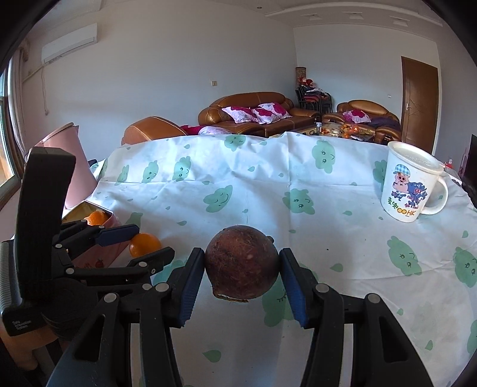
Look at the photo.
Edge to edge, the brown round fruit spans five centimetres.
In camera coordinates, the tin box has a depth of eighteen centimetres.
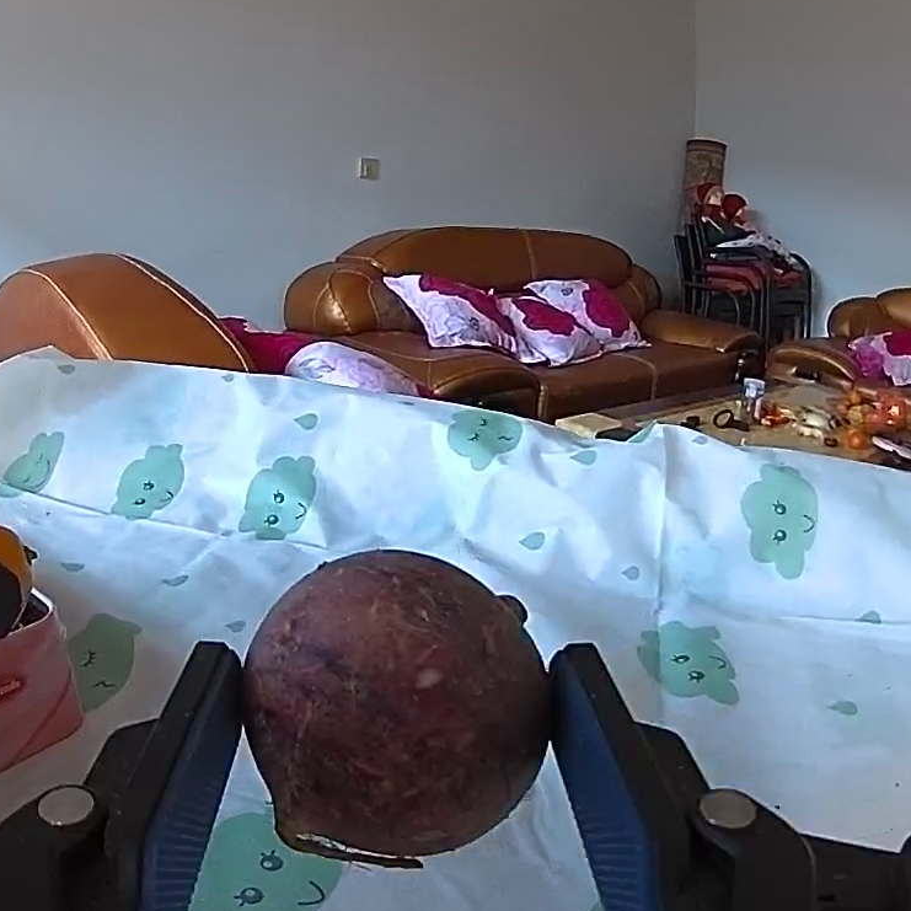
Edge to edge, the dark purple-brown round fruit spans four centimetres.
In camera coordinates, the dark purple-brown round fruit has a depth of ten centimetres.
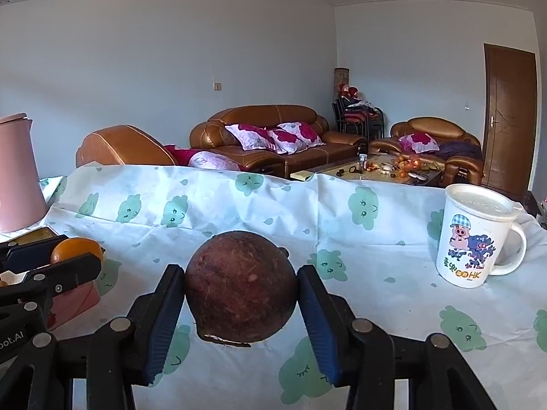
Edge to edge, the dark brown round fruit spans five centimetres.
In camera coordinates, the dark brown round fruit has a depth of ten centimetres.
